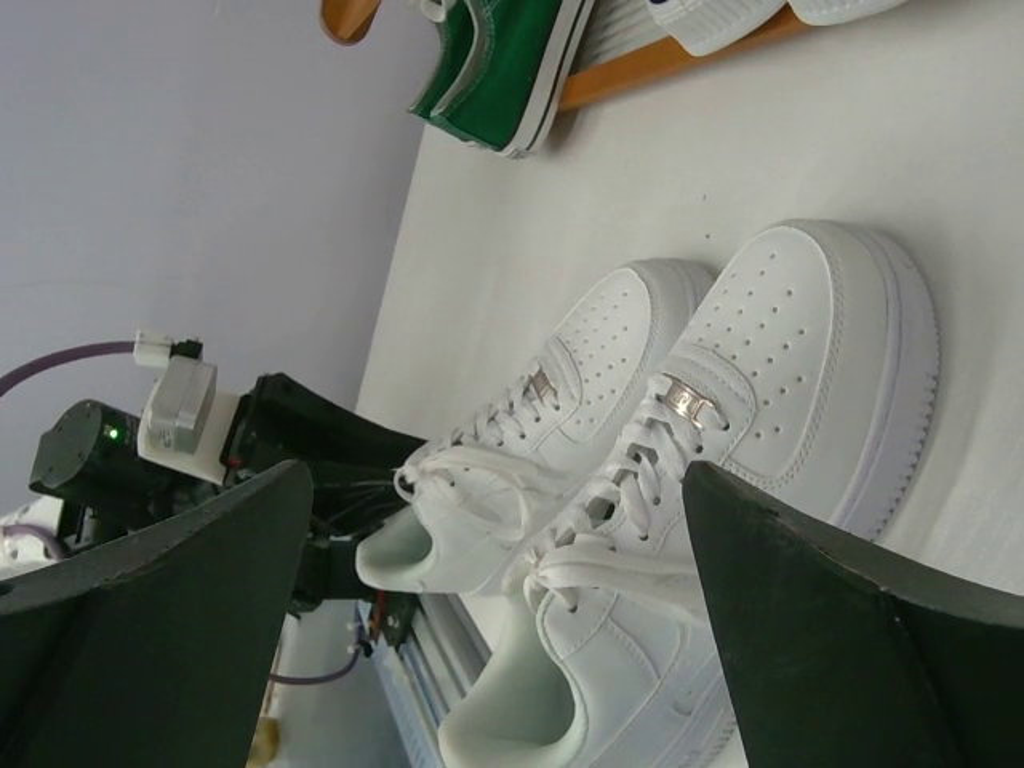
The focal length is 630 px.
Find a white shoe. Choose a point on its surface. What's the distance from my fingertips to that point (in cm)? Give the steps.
Where the fingertips would meet: pixel (496, 474), depth ≈ 14.9 cm
White shoe: pixel (492, 484), depth ≈ 35.9 cm
Ahead = object depth - fingertip depth = 35.9 - 14.9 = 21.0 cm
Right of the fingertips ≈ -0.8 cm
Down from the fingertips ≈ 3.4 cm
Distance = sqrt(ahead^2 + right^2 + down^2) = sqrt(21.0^2 + (-0.8)^2 + 3.4^2) = 21.3 cm
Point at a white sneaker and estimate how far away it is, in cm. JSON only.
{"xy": [797, 376], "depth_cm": 22.7}
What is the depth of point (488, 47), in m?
0.442
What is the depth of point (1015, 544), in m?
0.204
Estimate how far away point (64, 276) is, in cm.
73.2
